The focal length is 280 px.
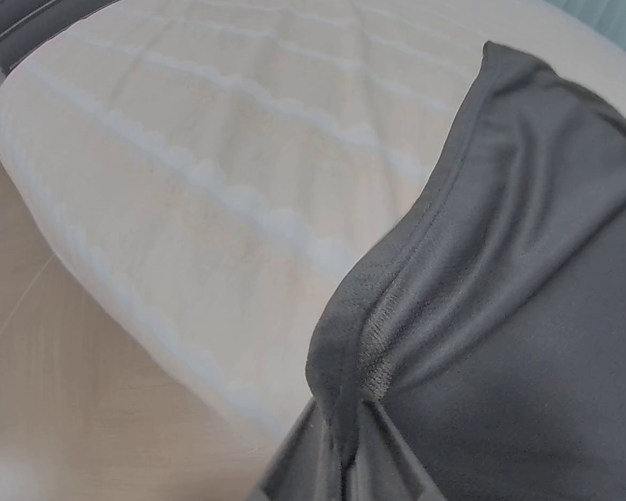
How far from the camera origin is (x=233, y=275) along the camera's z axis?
0.124 metres

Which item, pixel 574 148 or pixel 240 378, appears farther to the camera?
pixel 574 148

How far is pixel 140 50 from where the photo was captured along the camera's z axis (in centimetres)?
22.1

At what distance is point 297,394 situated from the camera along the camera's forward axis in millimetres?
105

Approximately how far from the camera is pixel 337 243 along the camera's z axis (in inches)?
5.11

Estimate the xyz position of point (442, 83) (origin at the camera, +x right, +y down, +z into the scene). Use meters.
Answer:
(0.105, -0.141, 0.196)

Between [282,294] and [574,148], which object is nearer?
[282,294]

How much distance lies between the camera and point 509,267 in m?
0.115

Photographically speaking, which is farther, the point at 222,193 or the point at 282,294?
the point at 222,193

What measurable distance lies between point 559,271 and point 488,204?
0.054 m

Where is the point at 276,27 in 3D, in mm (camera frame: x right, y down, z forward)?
(-41, -222, 233)

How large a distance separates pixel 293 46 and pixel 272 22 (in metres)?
0.066

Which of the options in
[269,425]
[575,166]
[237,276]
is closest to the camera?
[269,425]

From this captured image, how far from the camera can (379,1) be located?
28.5 cm

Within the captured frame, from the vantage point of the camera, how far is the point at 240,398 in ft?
0.352

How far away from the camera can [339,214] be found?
5.39 inches

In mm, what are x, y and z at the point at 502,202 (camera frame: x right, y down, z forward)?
(103, -27, 130)

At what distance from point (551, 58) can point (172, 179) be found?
1.593 feet

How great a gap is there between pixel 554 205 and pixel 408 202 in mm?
95

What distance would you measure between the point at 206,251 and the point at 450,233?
0.375ft

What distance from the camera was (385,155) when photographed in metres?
0.155

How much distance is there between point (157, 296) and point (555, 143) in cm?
27.3

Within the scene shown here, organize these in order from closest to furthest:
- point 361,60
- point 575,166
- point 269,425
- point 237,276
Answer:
point 269,425, point 237,276, point 575,166, point 361,60
